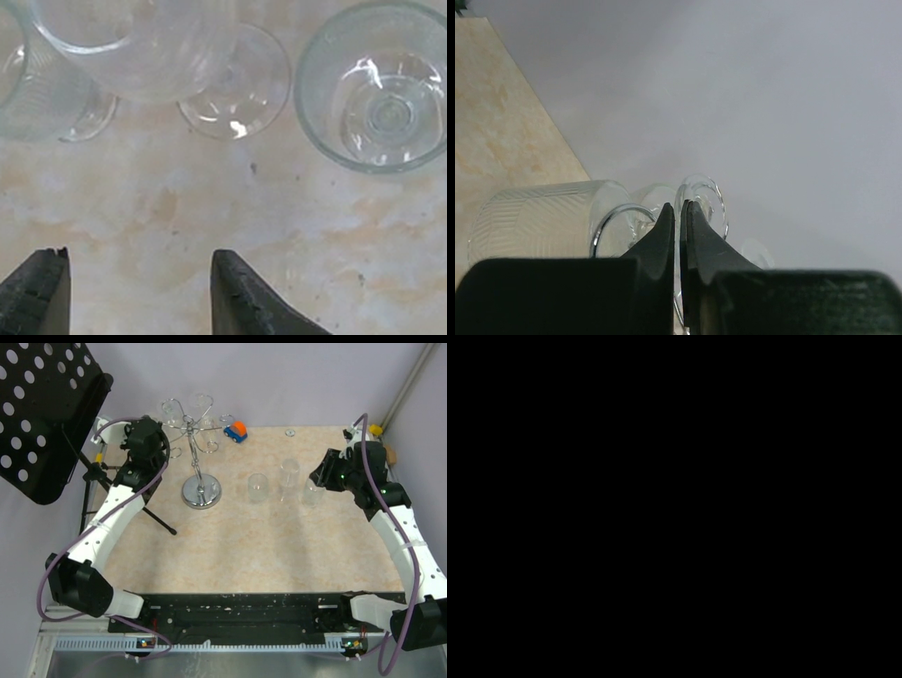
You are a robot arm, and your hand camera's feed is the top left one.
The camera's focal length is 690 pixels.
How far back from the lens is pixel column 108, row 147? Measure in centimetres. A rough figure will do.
42 centimetres
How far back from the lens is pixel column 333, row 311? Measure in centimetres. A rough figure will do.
38 centimetres
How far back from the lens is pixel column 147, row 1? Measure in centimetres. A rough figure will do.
24 centimetres
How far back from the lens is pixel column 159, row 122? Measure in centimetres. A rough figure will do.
41 centimetres
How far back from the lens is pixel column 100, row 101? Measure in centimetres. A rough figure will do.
42 centimetres
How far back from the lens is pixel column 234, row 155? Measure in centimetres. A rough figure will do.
40 centimetres
